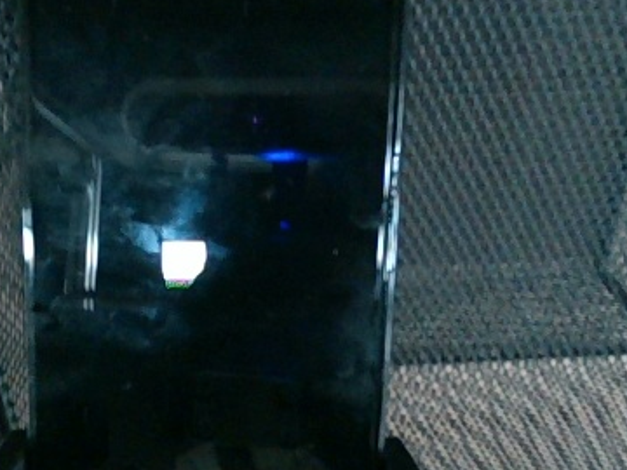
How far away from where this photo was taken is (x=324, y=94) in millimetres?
125

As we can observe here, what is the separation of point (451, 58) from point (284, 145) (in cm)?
17.2

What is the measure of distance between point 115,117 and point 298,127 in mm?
34

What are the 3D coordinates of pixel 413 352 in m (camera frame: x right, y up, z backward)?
(0.044, -0.052, -0.304)

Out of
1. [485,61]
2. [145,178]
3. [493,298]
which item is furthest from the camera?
[493,298]

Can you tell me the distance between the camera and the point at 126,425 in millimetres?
131

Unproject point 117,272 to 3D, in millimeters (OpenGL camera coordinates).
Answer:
(-37, -7, -126)

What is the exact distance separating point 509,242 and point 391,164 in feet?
0.693

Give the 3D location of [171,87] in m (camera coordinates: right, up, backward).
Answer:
(-0.026, 0.027, -0.122)

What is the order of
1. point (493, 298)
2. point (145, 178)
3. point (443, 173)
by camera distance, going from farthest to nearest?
point (493, 298) > point (443, 173) > point (145, 178)

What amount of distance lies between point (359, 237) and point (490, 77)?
178mm

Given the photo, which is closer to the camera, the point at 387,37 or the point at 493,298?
the point at 387,37

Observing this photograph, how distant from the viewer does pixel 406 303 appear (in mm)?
335

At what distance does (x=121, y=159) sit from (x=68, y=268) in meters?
0.024

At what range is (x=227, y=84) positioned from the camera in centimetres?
12.3

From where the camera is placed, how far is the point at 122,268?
0.126 metres

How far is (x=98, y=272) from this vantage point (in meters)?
0.126

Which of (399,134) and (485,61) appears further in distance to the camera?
(485,61)

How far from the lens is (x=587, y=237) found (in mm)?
328

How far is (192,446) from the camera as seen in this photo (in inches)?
5.20

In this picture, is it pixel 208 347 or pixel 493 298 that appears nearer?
pixel 208 347

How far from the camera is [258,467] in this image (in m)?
0.134

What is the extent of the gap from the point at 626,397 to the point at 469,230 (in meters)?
0.095
